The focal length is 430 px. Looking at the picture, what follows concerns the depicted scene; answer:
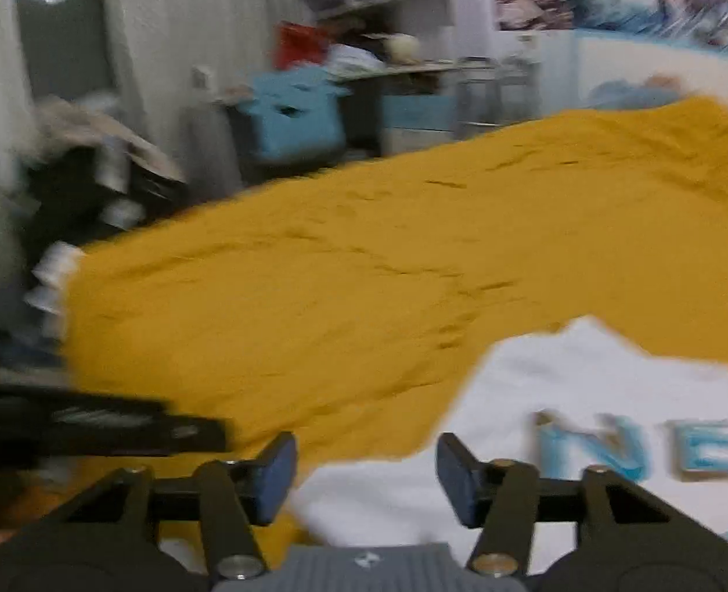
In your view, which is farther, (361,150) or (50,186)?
(361,150)

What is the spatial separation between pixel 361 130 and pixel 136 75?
1.38m

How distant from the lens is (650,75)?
149.5 centimetres

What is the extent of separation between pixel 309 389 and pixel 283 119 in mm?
1908

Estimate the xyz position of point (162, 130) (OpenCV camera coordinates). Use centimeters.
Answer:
(-119.8, -101.5, 228.9)

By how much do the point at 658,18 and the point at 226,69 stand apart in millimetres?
2465

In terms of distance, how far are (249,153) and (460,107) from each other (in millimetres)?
1109

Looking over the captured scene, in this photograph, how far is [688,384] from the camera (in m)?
0.31

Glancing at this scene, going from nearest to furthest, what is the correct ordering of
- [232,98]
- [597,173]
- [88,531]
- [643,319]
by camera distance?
1. [88,531]
2. [643,319]
3. [597,173]
4. [232,98]

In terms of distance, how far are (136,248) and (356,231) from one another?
14.44 inches

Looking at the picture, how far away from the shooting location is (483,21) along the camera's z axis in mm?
2016

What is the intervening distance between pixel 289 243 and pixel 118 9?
2409 mm

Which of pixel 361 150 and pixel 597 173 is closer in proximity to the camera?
pixel 597 173

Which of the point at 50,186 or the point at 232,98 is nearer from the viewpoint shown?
the point at 50,186

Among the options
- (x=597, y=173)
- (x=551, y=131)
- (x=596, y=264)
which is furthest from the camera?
(x=551, y=131)

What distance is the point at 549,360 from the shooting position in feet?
1.14

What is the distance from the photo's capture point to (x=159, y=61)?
211.9cm

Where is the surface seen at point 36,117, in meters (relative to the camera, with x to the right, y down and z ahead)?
(-1.715, -0.994, 1.668)

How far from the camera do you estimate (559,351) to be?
35.8cm

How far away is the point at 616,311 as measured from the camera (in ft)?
1.37

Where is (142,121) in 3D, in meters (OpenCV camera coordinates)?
(-1.299, -1.057, 2.196)

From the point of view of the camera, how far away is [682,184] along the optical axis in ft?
2.97

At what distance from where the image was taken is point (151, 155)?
200.7 centimetres
